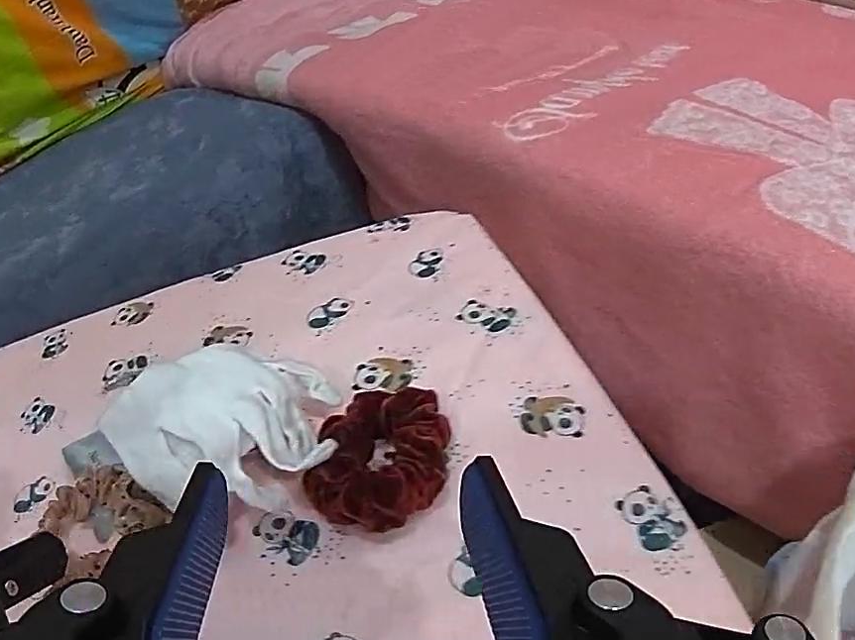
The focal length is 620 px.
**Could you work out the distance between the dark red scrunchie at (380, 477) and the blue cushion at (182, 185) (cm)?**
That's roughly 49.5 cm.

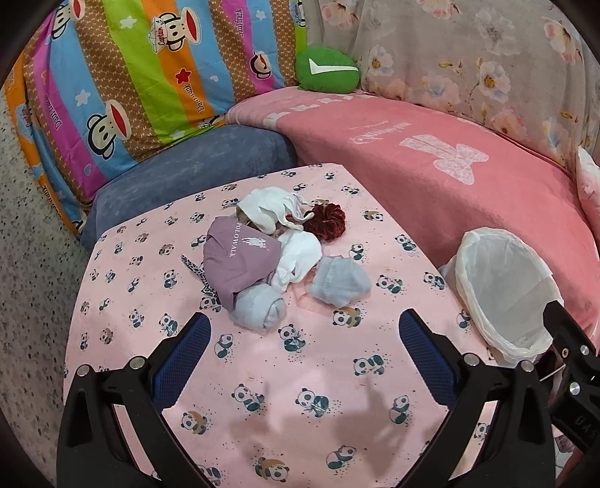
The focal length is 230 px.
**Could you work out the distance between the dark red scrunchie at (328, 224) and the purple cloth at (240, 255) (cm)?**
That's roughly 13.4 cm.

